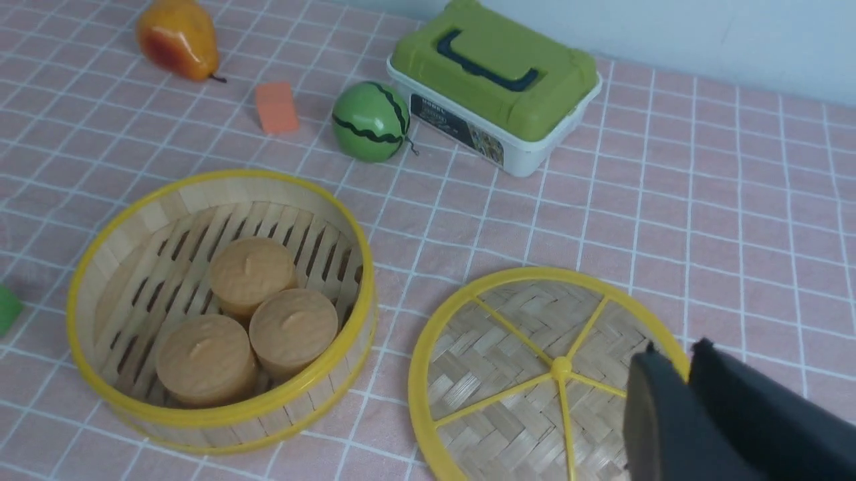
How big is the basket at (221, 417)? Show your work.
True size ≈ 19.9 cm
Edges: (68, 336), (376, 289)
Apparent size = √((376 − 68)² + (336 − 289)²) = 312 px
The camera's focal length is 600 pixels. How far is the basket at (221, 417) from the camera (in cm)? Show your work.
Depth = focal length × true size ÷ apparent size = 600 × 19.9 ÷ 312 = 38.3 cm
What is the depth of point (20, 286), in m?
0.51
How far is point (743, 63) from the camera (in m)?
0.65
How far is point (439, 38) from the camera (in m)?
0.56
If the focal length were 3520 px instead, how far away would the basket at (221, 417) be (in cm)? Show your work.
Depth = focal length × true size ÷ apparent size = 3520 × 19.9 ÷ 312 = 224.5 cm
